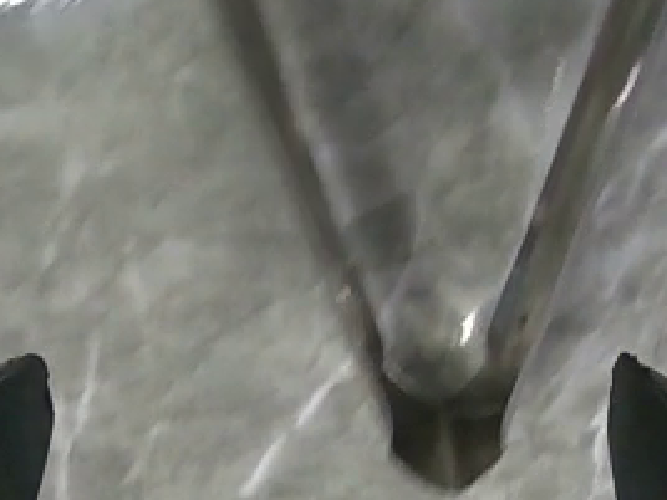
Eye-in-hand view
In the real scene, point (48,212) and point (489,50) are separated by 9 cm, point to point.
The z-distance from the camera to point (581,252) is 18 cm.
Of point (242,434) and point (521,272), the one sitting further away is point (242,434).
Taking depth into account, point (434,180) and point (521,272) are 3 cm apart.
